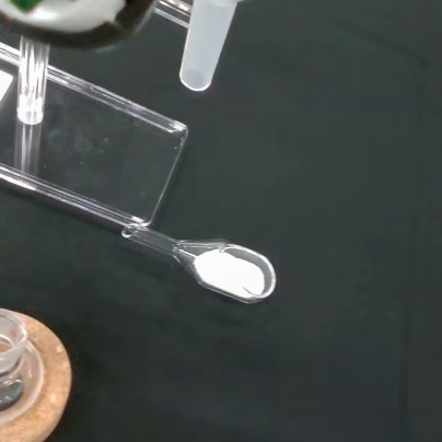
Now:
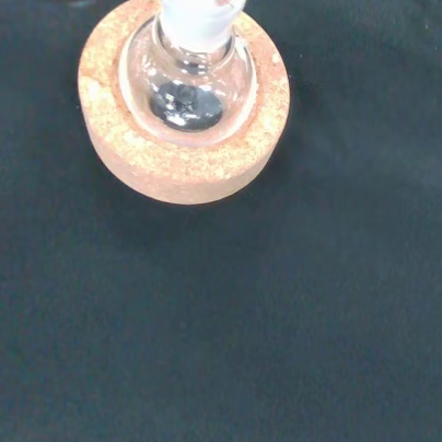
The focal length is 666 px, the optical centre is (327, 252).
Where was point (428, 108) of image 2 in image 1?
[186, 359]
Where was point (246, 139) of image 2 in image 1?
[37, 413]
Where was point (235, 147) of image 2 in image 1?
[29, 420]
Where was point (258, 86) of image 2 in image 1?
[46, 371]
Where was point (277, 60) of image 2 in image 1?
[60, 350]
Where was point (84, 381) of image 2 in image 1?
out of view
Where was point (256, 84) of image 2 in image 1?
[44, 370]
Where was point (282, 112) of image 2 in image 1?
[65, 388]
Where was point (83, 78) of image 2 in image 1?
out of view
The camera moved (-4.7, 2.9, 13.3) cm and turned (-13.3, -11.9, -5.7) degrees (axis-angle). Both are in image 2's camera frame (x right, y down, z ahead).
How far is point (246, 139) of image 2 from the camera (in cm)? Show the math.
Same point in image 1: (37, 413)
Lens distortion: too large to triangulate
Depth by eye ≈ 25.6 cm
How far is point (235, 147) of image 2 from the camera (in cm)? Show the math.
Same point in image 1: (29, 420)
Lens distortion: small
With the camera's turn undone = (29, 420) rotated by (13.3, 11.9, 5.7) degrees = (182, 235)
Disparity in y = 235 − 147 = 88 px
Pixels from centre = 235 − 252 = -17 px
Depth = (focal length × move down − pixels from centre × move ahead) / disparity = (666 × 2.9 − (-17) × 13.3) / 88 = (1931.4 − (-226.1)) / 88 = 2157.5 / 88 = 24.5 cm
